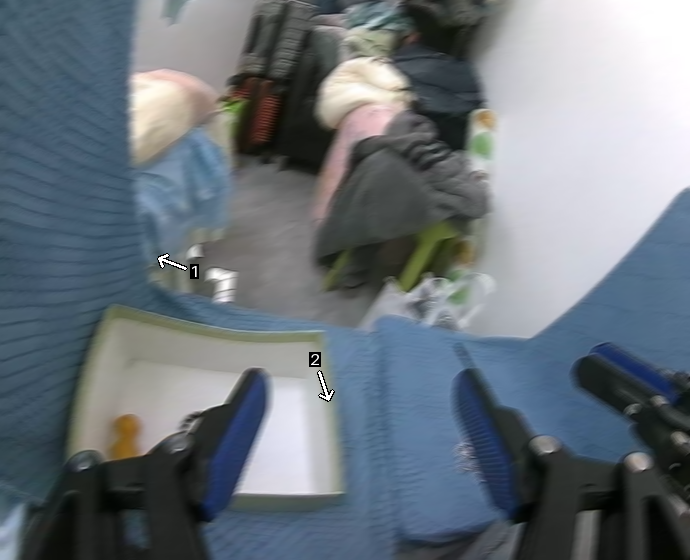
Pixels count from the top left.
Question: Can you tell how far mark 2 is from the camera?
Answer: 0.331 m

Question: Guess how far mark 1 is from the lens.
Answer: 0.528 m

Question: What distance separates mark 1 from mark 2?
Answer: 0.388 m

